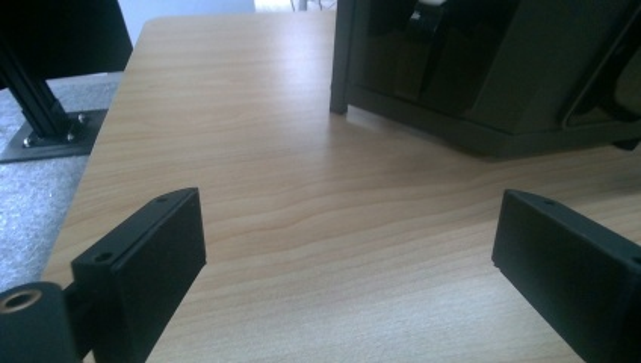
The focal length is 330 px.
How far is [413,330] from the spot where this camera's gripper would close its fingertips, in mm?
63

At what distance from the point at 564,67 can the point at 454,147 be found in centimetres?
7.4

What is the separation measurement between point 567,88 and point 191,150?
0.22m

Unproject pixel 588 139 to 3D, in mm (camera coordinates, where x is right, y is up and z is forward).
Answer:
(170, 27, 206)

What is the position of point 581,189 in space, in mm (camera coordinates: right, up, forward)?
(155, -5, 194)

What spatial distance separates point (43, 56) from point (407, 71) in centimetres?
131.9

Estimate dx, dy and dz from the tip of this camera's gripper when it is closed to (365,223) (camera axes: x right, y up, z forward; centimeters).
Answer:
(1.4, -1.4, 6.0)

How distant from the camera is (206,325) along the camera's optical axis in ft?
0.44

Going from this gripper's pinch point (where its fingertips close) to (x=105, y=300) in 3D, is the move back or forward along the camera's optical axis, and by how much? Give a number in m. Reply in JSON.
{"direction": "back", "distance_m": 0.053}

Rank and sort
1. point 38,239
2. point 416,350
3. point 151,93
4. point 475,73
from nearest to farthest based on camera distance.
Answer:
point 416,350
point 475,73
point 151,93
point 38,239

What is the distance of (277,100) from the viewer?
0.27 meters

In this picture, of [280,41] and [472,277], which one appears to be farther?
[280,41]

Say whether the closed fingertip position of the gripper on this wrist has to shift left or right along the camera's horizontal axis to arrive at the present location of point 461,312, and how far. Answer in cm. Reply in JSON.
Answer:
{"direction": "right", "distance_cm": 5.1}

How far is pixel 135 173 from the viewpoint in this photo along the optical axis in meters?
0.20

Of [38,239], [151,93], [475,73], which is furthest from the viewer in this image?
[38,239]

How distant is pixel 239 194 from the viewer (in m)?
0.19

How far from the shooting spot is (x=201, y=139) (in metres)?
0.23

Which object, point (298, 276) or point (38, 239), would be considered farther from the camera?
point (38, 239)

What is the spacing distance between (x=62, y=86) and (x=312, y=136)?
6.220 feet

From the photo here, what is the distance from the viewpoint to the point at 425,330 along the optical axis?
0.437 feet

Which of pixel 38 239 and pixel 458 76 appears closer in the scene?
pixel 458 76

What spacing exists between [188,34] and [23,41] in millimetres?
1021

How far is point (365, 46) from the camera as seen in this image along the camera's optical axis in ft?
0.66

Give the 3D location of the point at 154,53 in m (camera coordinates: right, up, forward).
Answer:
(-0.170, 0.131, 0.334)

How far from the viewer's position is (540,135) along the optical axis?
0.20 metres

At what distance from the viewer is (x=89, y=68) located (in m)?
1.12

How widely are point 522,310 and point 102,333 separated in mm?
152
